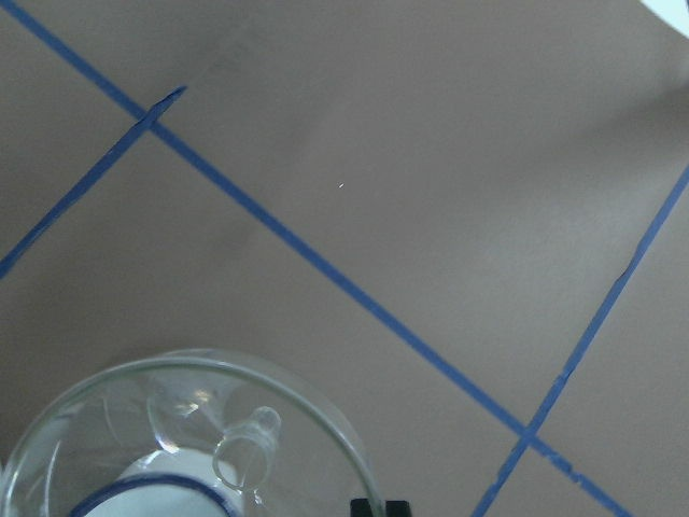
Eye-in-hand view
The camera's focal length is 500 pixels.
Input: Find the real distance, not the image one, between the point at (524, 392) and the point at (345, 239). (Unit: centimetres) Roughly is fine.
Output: ~19 cm
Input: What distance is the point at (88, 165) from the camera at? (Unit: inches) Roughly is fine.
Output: ~14 in
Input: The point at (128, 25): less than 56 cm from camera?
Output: yes
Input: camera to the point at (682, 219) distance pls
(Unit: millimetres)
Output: ~466 mm
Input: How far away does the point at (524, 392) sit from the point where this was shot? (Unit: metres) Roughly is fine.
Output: ~0.41 m
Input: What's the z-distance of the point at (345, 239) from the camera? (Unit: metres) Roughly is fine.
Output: ~0.40 m
